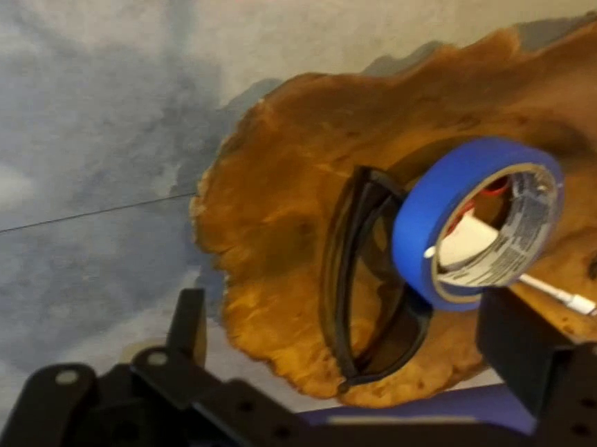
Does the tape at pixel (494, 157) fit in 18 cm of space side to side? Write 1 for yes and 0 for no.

1

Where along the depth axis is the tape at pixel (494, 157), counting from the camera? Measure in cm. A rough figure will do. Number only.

26

